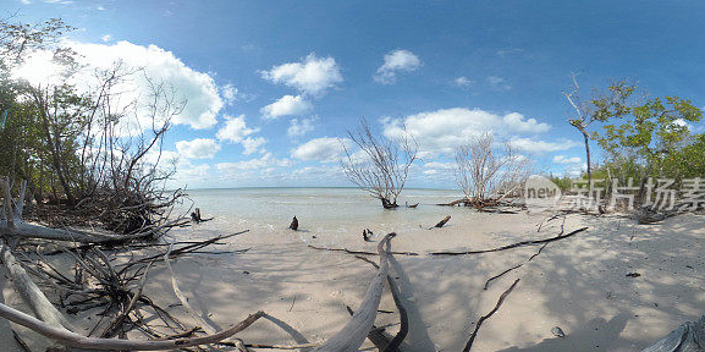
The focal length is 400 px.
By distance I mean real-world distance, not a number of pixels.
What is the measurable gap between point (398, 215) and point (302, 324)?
26.0 feet

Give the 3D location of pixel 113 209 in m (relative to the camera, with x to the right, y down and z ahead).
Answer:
(-3.74, 0.53, 5.74)

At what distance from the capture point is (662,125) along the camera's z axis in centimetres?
1143

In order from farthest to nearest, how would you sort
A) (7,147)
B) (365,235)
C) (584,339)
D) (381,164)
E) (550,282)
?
(381,164) → (7,147) → (365,235) → (550,282) → (584,339)

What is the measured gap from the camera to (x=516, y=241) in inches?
232

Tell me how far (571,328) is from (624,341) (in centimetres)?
31

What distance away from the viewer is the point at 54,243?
4.65m

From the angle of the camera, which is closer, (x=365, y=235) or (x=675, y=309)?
(x=675, y=309)

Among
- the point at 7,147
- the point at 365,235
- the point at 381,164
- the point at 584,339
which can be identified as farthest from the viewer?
the point at 381,164

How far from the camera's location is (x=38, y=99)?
6392mm

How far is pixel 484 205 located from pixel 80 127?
1238 centimetres

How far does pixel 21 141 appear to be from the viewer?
9.07 m

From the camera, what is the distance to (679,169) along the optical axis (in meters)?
10.8

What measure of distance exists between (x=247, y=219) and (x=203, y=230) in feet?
6.19

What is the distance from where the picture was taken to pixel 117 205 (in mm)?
6147

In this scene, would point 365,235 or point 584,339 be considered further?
point 365,235

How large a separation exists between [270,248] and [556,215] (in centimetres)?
613

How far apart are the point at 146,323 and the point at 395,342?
1973 millimetres

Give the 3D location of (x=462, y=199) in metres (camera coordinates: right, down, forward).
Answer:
(4.20, 0.99, 16.15)

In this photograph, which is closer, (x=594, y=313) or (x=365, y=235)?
(x=594, y=313)

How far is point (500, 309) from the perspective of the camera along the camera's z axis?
11.0 ft

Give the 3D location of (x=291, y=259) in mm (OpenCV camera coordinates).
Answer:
(-850, 1145, 5261)

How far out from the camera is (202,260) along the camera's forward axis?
4.89m
